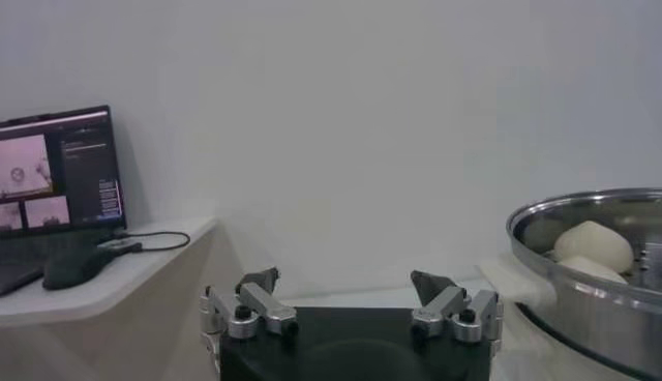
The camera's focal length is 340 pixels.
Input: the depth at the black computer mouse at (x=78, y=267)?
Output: 455 mm.
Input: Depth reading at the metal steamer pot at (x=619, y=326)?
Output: 258 mm.
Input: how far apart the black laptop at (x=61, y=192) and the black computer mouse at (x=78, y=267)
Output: 326 mm.
